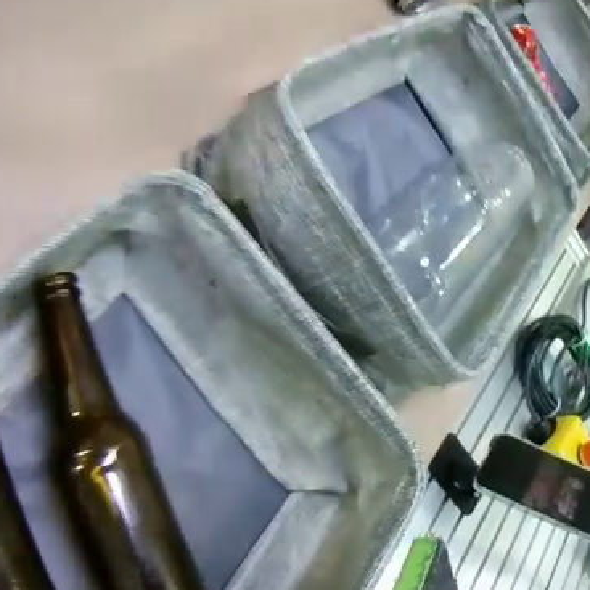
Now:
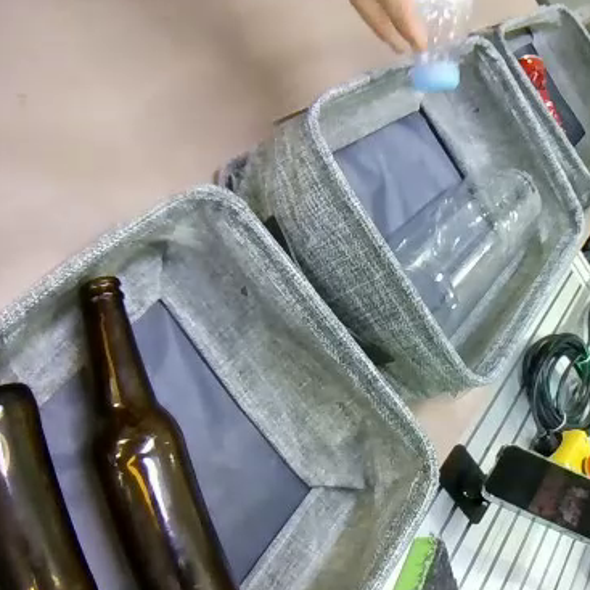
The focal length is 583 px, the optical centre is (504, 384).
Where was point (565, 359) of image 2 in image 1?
[559, 341]
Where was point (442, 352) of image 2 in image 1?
[428, 345]
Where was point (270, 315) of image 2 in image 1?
[240, 308]
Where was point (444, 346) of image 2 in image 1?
[430, 338]
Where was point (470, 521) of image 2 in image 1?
[462, 513]
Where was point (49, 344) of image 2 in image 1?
[4, 348]
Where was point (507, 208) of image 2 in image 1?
[498, 185]
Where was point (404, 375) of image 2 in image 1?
[387, 368]
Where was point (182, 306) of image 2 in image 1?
[146, 299]
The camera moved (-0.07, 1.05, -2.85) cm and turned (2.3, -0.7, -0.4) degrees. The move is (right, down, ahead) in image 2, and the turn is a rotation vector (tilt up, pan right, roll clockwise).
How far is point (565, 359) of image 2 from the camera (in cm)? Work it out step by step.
Match in image 1: (559, 341)
Lens distortion: small
With the camera's turn undone = (559, 341) rotated by (-2.3, 0.7, 0.4) degrees = (566, 365)
Disparity in y = 365 − 359 = 6 px, too small to triangulate
Depth by eye ≈ 86.0 cm
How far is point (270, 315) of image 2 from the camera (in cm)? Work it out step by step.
Match in image 1: (240, 308)
Lens distortion: too large to triangulate
Depth by eye ≈ 32.9 cm
